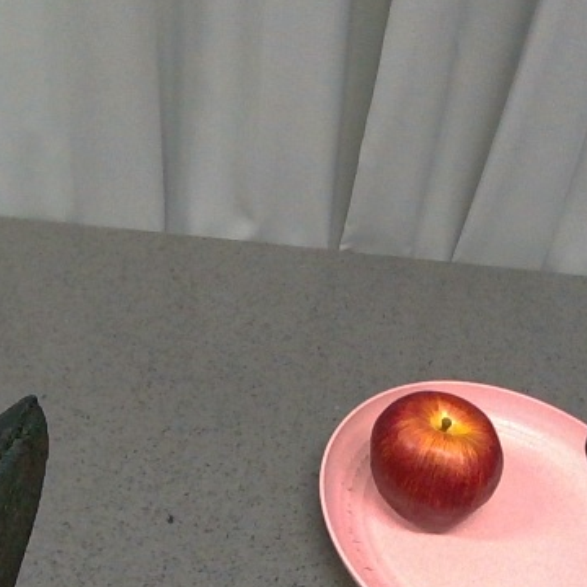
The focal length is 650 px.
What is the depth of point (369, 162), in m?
0.66
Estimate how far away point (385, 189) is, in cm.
68.2
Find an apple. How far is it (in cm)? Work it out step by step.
Location: (436, 452)
Edges: (387, 409), (481, 503)
Size in the image = sqrt((481 - 387)^2 + (503 - 409)^2) = 133 px
Real size: about 7.7 cm
Distance from the camera = focal length * real size / size in the image = 650 * 7.7 / 133 = 37.6 cm
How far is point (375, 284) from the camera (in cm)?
68.5
